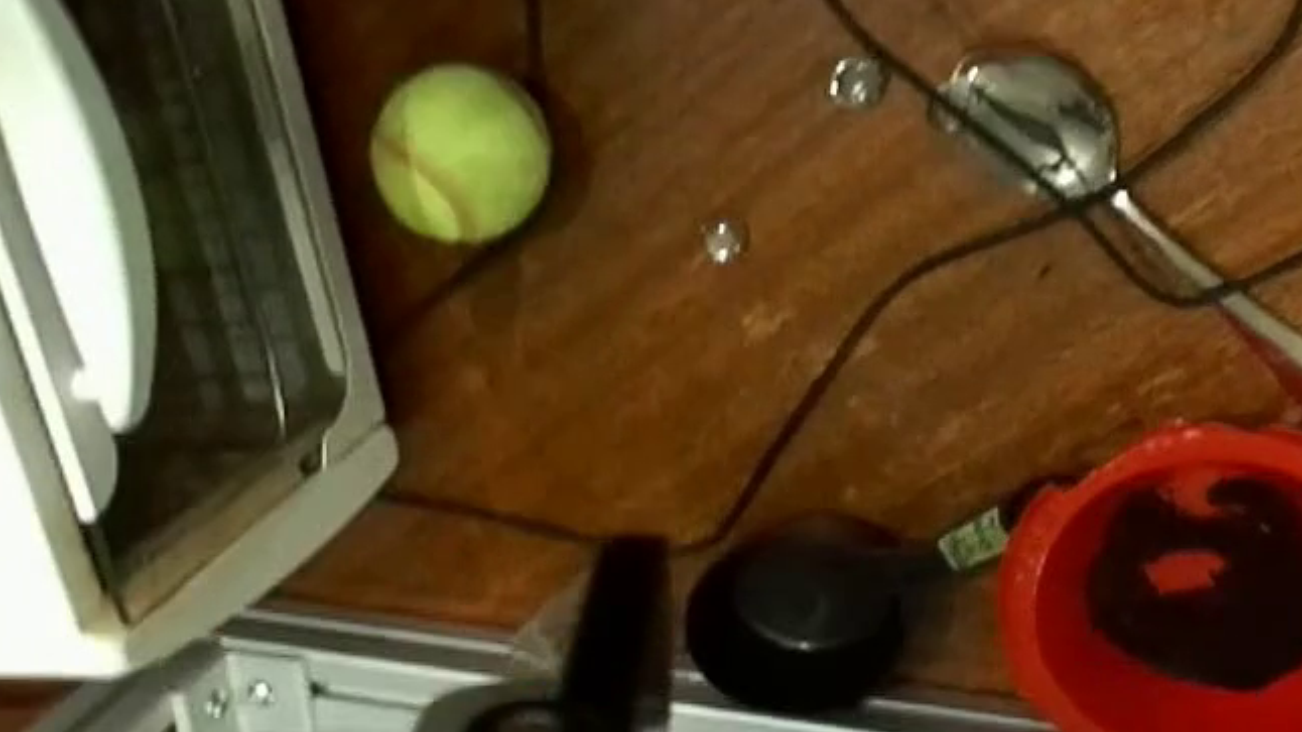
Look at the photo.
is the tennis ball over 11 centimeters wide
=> No.
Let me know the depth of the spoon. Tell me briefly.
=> The spoon sits 49.9 centimeters from the camera.
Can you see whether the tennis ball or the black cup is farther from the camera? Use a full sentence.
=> Given the tennis ball and the black cup, the farther one from the lens is the black cup.
